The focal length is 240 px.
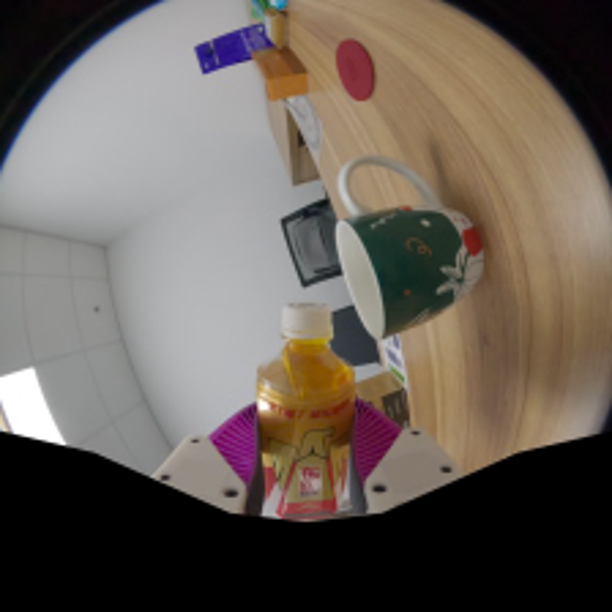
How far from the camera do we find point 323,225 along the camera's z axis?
1.114 meters

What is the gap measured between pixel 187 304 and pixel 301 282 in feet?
3.065

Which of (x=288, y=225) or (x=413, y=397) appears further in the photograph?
(x=288, y=225)

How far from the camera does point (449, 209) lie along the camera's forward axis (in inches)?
5.96

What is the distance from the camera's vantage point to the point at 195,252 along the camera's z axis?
1625mm

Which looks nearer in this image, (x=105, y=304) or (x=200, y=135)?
(x=200, y=135)

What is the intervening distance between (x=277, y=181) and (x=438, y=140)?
1689mm

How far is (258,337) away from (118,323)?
1397 millimetres

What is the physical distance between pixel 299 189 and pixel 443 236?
1667 mm

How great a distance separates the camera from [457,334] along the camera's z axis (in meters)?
0.213

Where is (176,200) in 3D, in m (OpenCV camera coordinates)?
(-1.080, -0.855, 1.610)

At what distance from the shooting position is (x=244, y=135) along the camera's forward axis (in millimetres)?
1201

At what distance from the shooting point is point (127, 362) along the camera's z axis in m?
1.655

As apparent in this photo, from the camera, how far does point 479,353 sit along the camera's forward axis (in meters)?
0.177

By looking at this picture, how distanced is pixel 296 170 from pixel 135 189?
1.156 meters

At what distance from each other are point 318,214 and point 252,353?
1.048 metres

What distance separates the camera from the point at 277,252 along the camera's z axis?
1614mm

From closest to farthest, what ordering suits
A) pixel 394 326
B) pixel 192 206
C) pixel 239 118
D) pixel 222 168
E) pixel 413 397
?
pixel 394 326 → pixel 413 397 → pixel 239 118 → pixel 222 168 → pixel 192 206

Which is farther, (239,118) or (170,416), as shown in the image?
(170,416)

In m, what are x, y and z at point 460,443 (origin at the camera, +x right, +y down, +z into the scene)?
(0.211, 0.192, 0.232)

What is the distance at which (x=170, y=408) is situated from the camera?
5.528 ft

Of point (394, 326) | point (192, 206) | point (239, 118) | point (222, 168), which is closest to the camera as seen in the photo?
point (394, 326)

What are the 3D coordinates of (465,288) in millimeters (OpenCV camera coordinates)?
(114, -12, 144)
